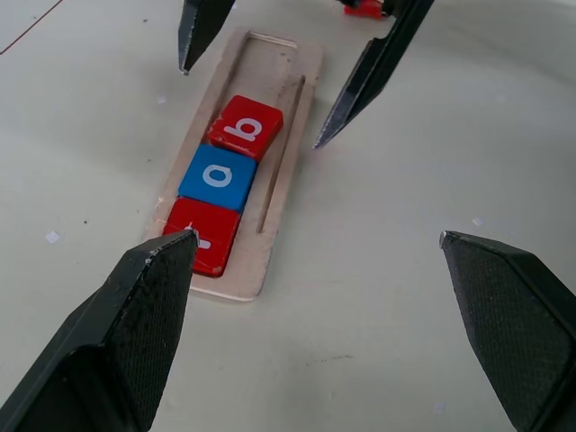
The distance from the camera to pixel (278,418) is 14.1 cm.
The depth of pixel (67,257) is 16.5 cm.
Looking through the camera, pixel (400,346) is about 15.7 cm away.
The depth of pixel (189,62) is 16.8 cm.
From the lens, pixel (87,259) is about 16.5 cm away.
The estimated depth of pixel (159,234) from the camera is 17.1 cm.
